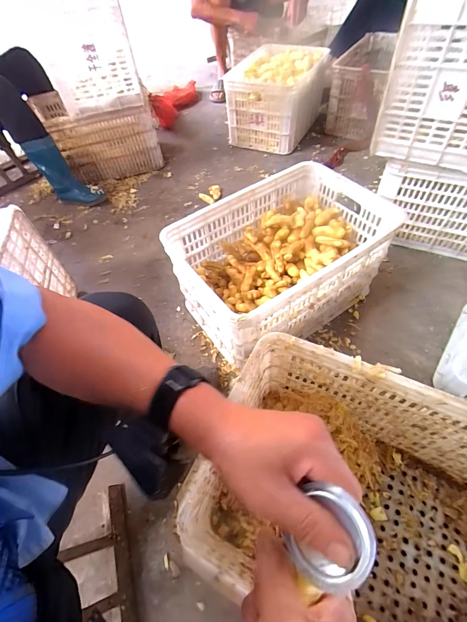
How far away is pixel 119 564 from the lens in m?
0.578

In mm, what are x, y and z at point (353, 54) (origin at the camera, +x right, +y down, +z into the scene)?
(570, -1220, 1394)

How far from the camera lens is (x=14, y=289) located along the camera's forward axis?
257 mm

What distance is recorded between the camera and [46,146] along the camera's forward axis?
3.780 ft

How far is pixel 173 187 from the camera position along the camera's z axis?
134.6cm

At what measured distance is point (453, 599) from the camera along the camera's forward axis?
516 mm

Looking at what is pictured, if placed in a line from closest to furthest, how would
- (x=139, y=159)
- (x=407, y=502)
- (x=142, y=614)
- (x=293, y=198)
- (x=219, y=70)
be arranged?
(x=142, y=614) < (x=407, y=502) < (x=293, y=198) < (x=139, y=159) < (x=219, y=70)

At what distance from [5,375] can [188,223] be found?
0.588 metres

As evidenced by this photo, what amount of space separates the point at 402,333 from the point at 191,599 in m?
0.785

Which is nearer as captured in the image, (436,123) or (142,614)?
(142,614)

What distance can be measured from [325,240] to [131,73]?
3.108 feet

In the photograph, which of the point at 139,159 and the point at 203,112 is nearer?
the point at 139,159

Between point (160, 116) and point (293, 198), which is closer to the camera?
point (293, 198)

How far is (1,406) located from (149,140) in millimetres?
1344

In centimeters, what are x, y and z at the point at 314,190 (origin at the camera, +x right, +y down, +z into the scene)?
(24.8, -37.2, 90.1)

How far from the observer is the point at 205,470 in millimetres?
432

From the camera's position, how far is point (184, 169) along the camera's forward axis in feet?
4.653

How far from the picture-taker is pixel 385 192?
92.9cm

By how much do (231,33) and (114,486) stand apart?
2.265m

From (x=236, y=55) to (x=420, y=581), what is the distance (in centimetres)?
256.0

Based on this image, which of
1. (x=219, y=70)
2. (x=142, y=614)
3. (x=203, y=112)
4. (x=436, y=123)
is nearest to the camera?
(x=142, y=614)

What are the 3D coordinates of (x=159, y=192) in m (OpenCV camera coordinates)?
(-0.339, -0.540, 1.341)

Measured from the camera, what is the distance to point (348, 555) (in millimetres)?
182
